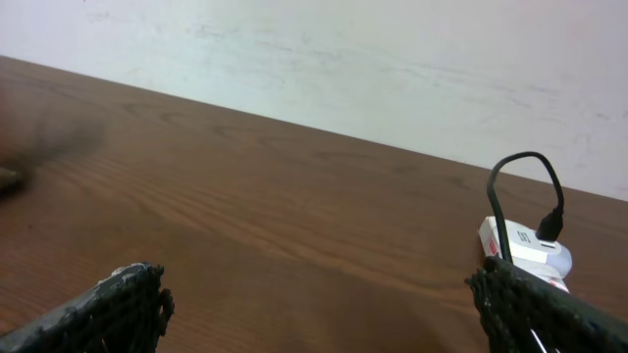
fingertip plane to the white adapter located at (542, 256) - 7.0in
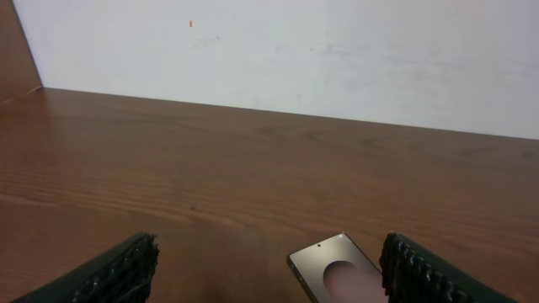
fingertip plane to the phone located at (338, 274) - 4.7in
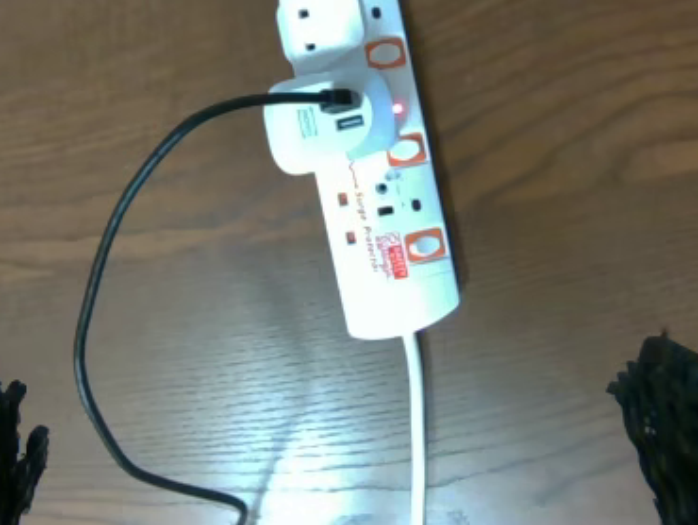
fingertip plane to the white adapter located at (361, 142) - 9.1in
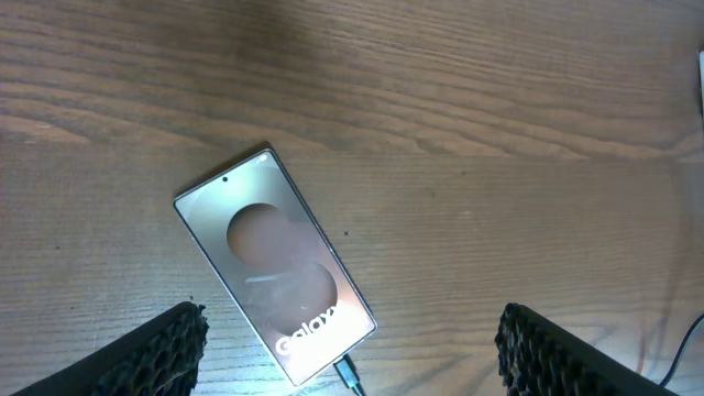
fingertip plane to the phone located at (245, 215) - 6.1in
